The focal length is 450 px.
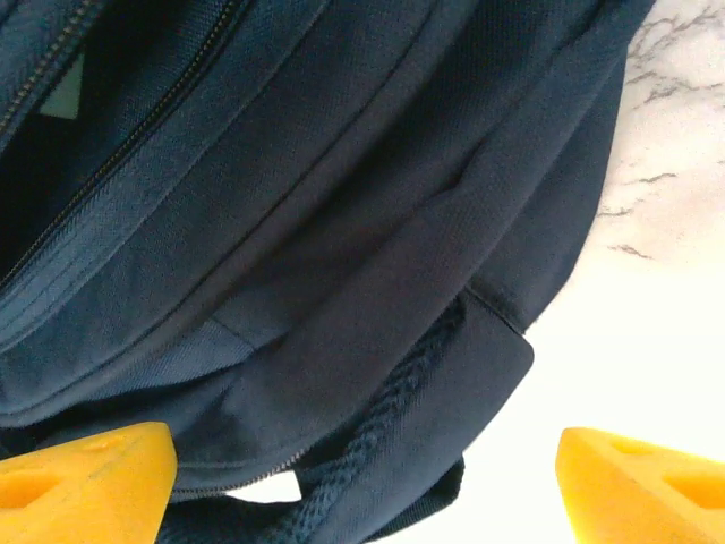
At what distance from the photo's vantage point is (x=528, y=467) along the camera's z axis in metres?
0.150

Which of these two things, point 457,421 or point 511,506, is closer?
point 457,421

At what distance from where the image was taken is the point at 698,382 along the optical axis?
0.127 metres

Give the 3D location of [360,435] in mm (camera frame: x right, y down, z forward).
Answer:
(0, 40, 111)

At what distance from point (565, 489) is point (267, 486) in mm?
148

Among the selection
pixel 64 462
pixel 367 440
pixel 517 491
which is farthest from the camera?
pixel 517 491

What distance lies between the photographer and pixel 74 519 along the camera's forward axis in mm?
64

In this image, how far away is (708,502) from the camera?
7.1 centimetres

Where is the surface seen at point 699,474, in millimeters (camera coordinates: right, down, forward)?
(53, 31, 70)

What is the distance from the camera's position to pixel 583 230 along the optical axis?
12.7 cm

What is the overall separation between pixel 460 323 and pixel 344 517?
0.058 m

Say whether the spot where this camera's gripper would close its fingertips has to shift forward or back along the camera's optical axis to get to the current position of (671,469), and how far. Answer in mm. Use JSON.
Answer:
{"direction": "back", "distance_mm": 23}

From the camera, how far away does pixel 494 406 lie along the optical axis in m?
0.117

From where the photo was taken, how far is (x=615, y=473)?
7.2 cm

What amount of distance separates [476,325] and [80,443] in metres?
0.084

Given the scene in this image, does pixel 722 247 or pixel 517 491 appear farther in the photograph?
pixel 517 491

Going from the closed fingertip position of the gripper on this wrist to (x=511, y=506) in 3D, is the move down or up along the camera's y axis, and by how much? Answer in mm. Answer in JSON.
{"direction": "down", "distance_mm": 44}

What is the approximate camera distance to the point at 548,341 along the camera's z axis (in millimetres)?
144

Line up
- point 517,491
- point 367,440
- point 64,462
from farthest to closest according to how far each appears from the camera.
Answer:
point 517,491 > point 367,440 > point 64,462

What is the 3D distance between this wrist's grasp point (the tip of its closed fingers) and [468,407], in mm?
33

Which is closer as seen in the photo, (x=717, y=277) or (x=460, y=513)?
(x=717, y=277)

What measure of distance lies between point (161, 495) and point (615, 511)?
0.084m

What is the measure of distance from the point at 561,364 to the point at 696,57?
0.308 feet

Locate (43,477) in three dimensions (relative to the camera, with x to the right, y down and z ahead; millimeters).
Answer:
(-51, 32, 71)

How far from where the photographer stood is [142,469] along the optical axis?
82 millimetres

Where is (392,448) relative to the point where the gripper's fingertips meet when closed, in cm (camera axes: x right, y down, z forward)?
(0.7, 0.7, 1.6)

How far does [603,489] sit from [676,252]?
0.267 feet
